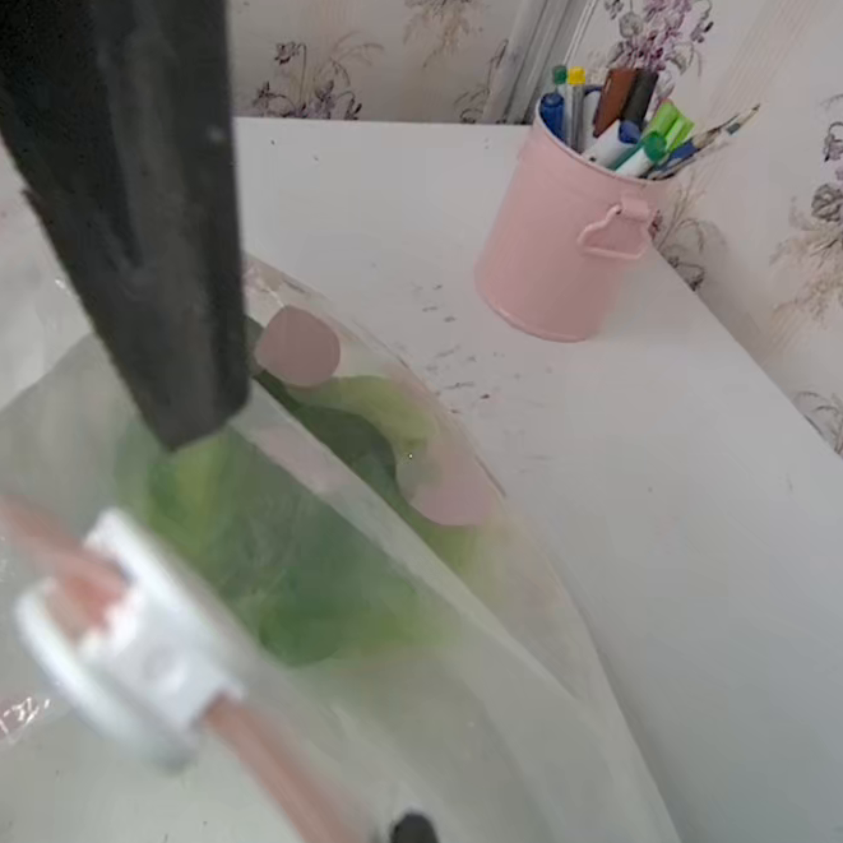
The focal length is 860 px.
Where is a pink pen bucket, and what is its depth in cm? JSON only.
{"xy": [569, 236], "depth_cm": 51.1}
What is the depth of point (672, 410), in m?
0.538
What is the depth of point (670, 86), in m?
0.684
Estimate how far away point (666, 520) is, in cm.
46.8
